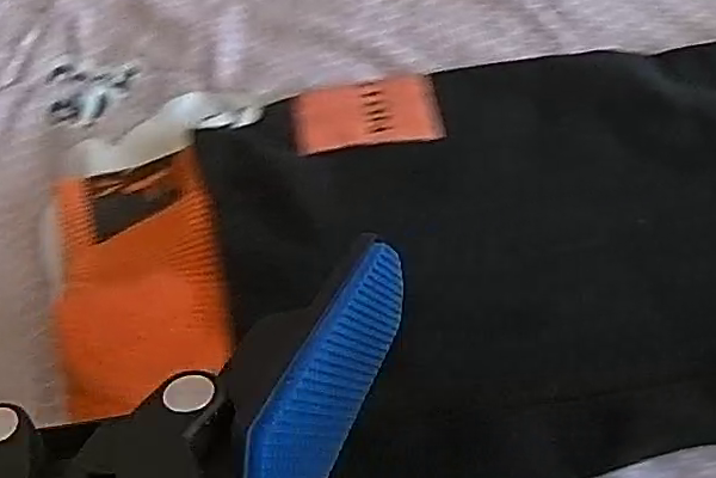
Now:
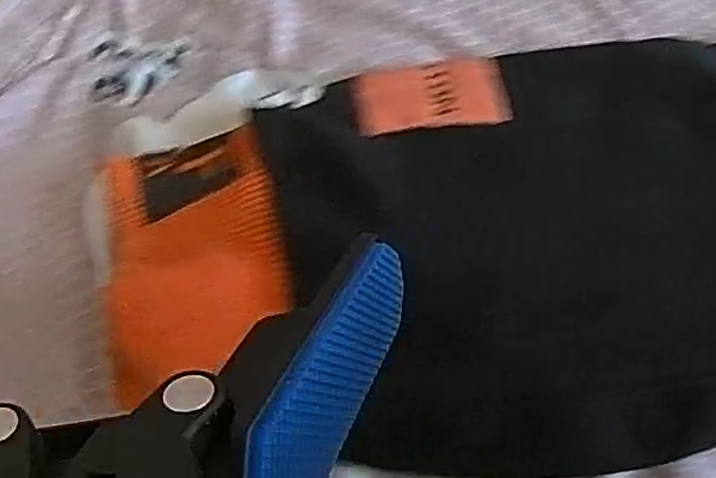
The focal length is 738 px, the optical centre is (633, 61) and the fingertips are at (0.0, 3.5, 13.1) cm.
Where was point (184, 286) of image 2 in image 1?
[130, 305]
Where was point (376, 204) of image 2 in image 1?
[309, 223]
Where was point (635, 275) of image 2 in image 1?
[564, 290]
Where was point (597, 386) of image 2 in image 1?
[520, 401]
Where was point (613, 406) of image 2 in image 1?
[540, 421]
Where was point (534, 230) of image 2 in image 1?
[464, 246]
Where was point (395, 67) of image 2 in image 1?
[333, 86]
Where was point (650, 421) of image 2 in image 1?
[578, 435]
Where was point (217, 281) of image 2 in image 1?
[160, 300]
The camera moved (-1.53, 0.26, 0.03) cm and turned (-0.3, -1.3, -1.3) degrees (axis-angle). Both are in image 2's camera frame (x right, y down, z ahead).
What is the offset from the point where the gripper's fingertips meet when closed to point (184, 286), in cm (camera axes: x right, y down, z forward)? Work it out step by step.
In image 1: (130, 305)
Lens distortion: too large to triangulate
Estimated depth: about 14.5 cm
Right of the camera: about -10.6 cm
Down from the camera: about 5.3 cm
From the fingertips = (right, down, depth) - fingertips = (-10.6, 5.3, 14.5) - (0.0, 3.5, 13.1) = (-10.6, 1.8, 1.4) cm
Between the fingers? no
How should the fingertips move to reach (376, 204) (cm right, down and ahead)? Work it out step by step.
In image 1: (309, 223)
Lens distortion: too large to triangulate
Estimated depth: about 17.5 cm
Right of the camera: about -6.4 cm
Down from the camera: about 3.6 cm
From the fingertips = (right, down, depth) - fingertips = (-6.4, 3.6, 17.5) - (0.0, 3.5, 13.1) = (-6.4, 0.1, 4.4) cm
Between the fingers? no
